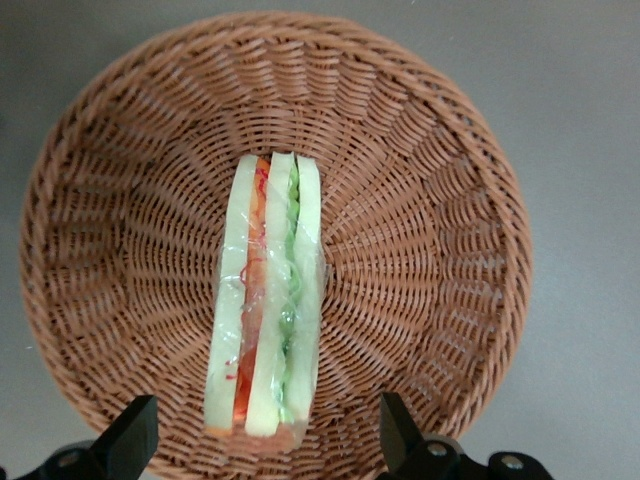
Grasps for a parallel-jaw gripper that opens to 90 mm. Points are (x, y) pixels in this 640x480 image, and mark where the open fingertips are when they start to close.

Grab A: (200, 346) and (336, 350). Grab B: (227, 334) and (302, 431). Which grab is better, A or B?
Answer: A

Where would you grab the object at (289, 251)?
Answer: [[198, 301], [343, 304]]

